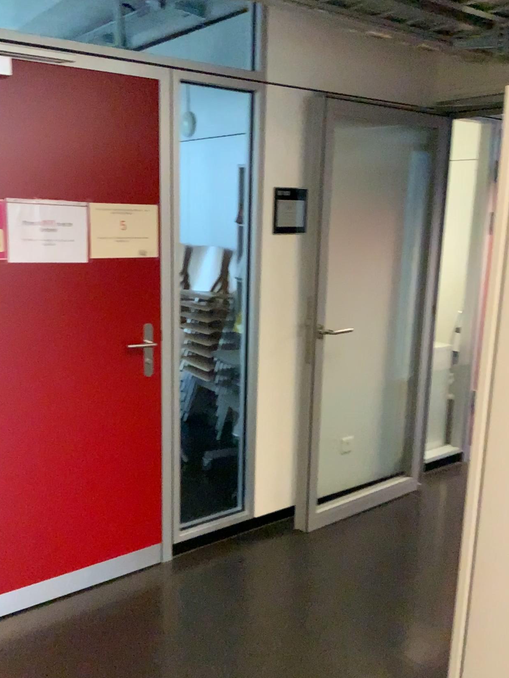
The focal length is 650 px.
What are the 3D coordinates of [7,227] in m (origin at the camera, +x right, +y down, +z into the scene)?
(-0.88, -0.40, 2.31)

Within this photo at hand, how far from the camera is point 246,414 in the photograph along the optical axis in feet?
10.2

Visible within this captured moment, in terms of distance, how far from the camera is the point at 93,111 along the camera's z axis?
2431 mm

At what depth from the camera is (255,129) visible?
292 centimetres

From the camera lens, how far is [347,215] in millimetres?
3296

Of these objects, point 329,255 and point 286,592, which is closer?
point 286,592

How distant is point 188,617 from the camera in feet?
8.51

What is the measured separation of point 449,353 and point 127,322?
2.23 m

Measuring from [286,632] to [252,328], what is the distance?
51.2 inches

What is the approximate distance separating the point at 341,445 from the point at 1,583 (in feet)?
5.94

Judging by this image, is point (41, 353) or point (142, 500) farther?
point (142, 500)

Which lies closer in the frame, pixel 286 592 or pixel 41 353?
pixel 41 353

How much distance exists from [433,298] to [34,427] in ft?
7.51

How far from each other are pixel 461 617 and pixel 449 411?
8.50 ft

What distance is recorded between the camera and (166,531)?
117 inches

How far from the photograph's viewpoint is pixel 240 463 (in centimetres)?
324

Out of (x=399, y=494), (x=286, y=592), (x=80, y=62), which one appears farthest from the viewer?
(x=399, y=494)

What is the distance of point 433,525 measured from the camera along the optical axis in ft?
11.3

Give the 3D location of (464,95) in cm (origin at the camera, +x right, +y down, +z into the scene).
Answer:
(110, -128, 347)

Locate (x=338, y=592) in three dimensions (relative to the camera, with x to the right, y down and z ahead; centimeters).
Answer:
(36, 108, 279)

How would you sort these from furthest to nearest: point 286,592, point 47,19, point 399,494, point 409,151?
point 47,19 → point 399,494 → point 409,151 → point 286,592

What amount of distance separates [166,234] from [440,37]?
4.59ft

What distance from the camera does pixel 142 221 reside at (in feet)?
8.66
